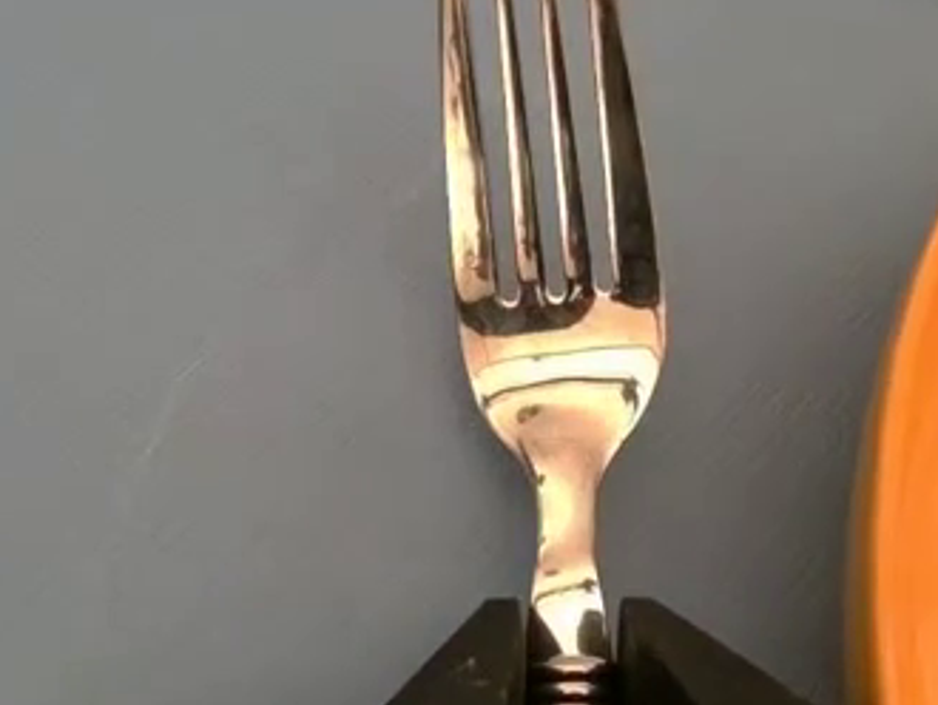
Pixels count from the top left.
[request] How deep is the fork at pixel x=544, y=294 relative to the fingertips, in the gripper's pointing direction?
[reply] 3.0 cm more.
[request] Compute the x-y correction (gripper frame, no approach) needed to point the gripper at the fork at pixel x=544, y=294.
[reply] Move the gripper 0.1 cm left and 3.8 cm up.
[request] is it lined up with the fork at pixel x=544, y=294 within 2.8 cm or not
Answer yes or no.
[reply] No
